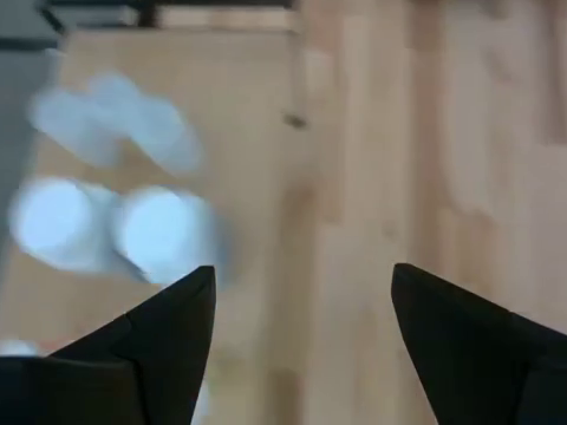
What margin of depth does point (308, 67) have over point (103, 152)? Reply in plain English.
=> By about 19.0 cm.
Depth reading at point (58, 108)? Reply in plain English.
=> Estimated at 22.9 cm.
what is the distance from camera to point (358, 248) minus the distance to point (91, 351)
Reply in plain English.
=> Point (358, 248) is farther by 34.3 cm.
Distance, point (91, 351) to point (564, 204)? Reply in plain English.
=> The distance is about 46.6 cm.
